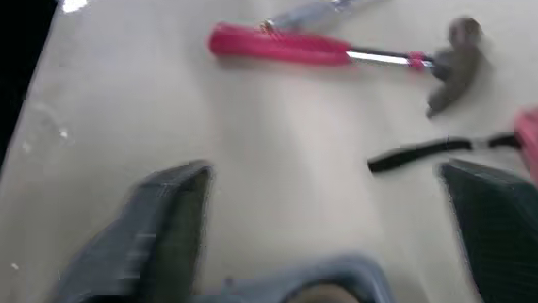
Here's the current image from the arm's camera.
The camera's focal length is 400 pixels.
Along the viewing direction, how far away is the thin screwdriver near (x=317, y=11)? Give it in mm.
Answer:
303 mm
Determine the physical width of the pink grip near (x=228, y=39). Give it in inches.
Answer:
0.8 in
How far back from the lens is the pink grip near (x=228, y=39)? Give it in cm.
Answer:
27.1 cm
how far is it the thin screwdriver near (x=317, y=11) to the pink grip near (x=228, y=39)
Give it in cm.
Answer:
7.6 cm
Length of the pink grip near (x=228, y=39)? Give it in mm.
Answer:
94 mm
